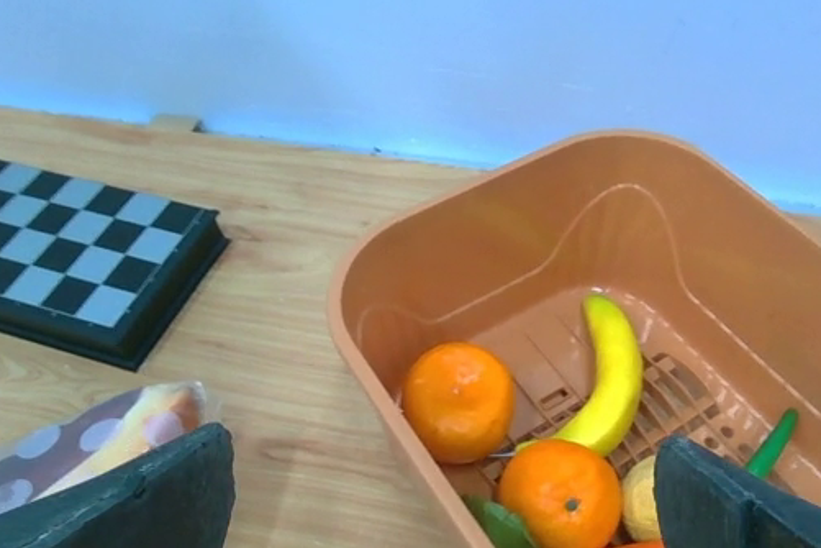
remaining stroke from the jaw tips to the yellow fruit at 638,483: 14 centimeters
the yellow fruit at 638,483 L-R distance from jaws: Right by 11 centimeters
